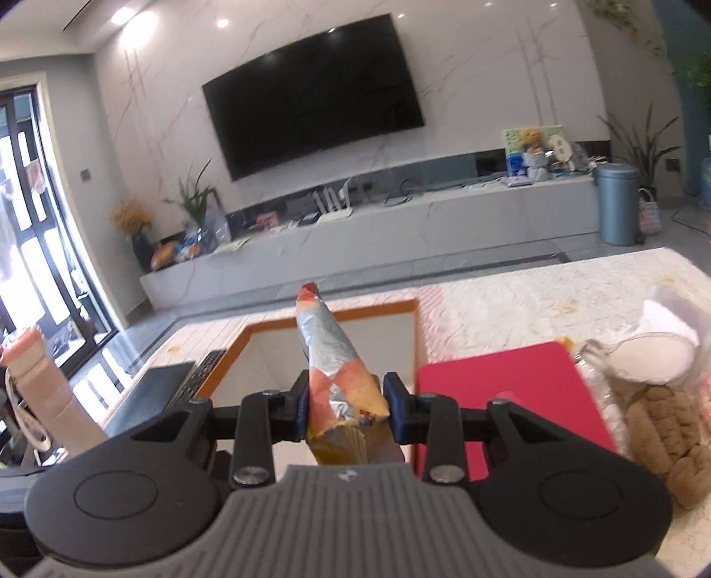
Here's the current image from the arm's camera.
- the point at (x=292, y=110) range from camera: 158 centimeters
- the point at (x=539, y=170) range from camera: 145 centimeters
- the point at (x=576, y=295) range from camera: 43 centimeters
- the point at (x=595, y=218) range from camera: 139 centimeters
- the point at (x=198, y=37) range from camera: 146 centimeters
